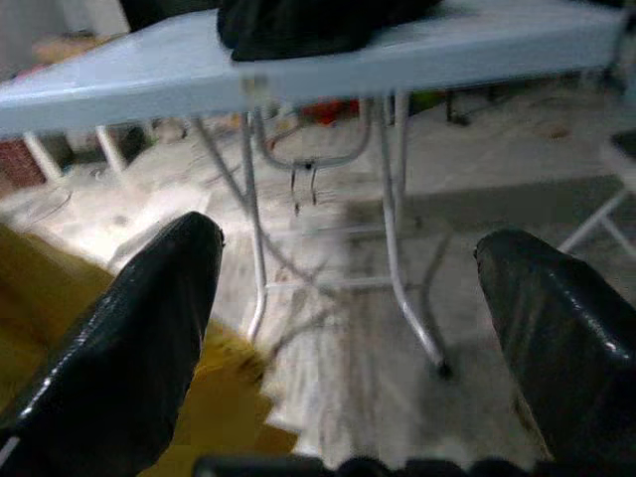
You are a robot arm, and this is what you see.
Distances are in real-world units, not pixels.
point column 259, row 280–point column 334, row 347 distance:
23.8cm.
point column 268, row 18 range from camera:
41.4cm.
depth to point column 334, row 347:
96.3cm.
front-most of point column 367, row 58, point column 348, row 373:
Point column 367, row 58.
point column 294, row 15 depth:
39.7cm.
